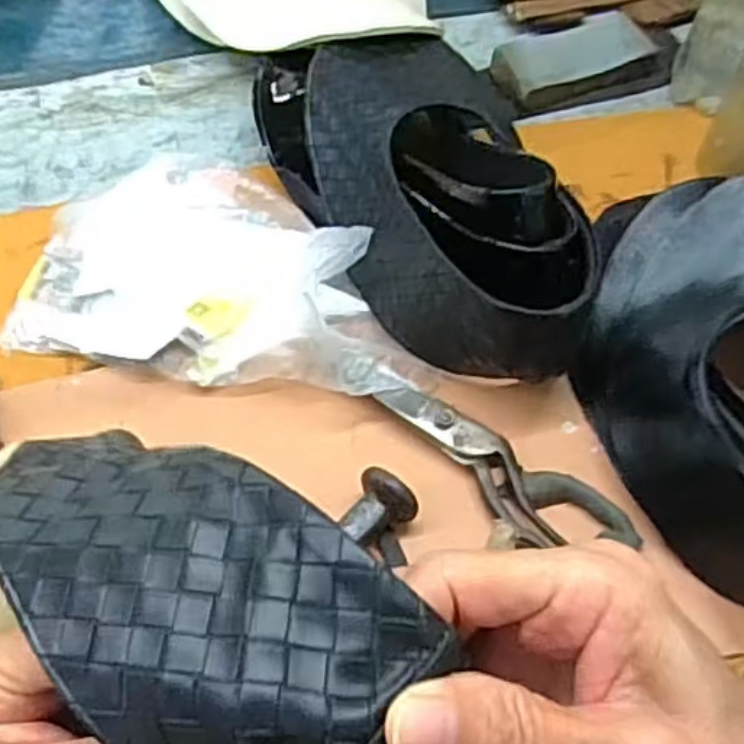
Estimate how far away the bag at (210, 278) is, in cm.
49.6
